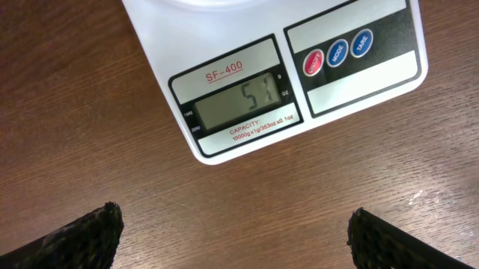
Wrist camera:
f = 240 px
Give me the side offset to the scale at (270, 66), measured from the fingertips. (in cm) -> Right 1.9 centimeters
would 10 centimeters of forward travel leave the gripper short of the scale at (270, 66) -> No
